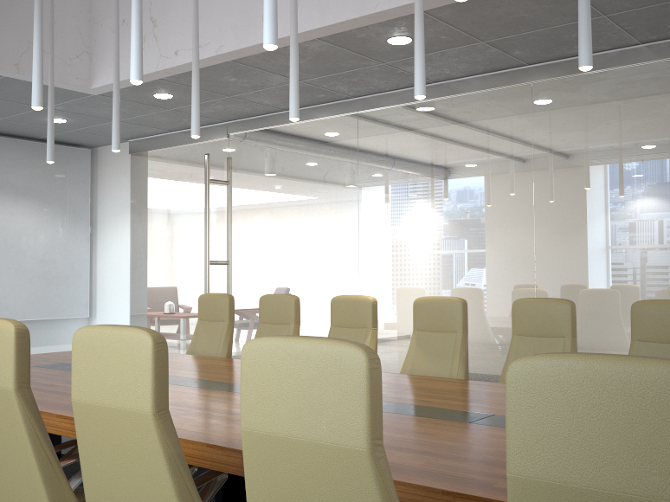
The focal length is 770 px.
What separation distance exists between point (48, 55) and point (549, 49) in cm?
471

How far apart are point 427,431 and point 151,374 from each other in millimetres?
1418

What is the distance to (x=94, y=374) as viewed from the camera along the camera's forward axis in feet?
8.25

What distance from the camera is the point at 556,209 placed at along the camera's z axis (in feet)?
23.0

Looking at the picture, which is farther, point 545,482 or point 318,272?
point 318,272

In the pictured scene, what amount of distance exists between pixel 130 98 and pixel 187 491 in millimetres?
6590

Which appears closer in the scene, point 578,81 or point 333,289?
point 578,81

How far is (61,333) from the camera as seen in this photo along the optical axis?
11033 mm

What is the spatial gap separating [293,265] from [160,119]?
8.22 ft

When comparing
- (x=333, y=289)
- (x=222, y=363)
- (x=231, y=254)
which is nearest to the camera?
(x=222, y=363)

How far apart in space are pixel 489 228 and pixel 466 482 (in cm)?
510

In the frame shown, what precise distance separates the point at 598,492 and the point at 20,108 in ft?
28.1

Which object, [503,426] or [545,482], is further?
[503,426]

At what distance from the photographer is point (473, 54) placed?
6785mm

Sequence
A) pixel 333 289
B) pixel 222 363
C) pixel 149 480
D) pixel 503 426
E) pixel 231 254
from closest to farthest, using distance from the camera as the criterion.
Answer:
pixel 149 480 < pixel 503 426 < pixel 222 363 < pixel 333 289 < pixel 231 254

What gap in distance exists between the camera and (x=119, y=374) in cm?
243

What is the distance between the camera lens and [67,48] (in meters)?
7.58

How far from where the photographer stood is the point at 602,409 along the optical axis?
151 centimetres

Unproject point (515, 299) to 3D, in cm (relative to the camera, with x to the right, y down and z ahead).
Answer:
(168, 45, 723)

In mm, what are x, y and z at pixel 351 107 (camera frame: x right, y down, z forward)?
(184, -1573, 8407)

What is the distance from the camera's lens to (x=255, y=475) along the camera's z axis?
2106 mm

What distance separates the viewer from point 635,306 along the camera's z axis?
191 inches

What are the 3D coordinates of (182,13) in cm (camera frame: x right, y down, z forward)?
(-139, -217, 693)
